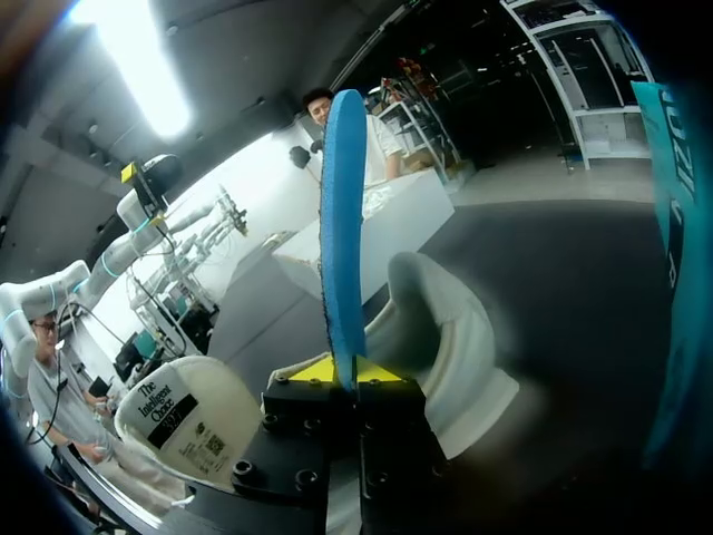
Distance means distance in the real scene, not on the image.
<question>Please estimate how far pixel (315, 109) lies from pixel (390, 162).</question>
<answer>roughly 526 millimetres</answer>
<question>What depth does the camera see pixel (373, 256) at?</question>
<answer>Approximately 345 millimetres.</answer>
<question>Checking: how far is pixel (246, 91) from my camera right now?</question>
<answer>Somewhere near 3083 millimetres.</answer>
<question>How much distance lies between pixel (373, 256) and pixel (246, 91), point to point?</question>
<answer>About 4644 millimetres.</answer>
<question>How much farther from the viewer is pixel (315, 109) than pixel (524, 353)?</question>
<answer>Roughly 959 millimetres.</answer>
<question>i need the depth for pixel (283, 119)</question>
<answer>Approximately 4166 millimetres.</answer>
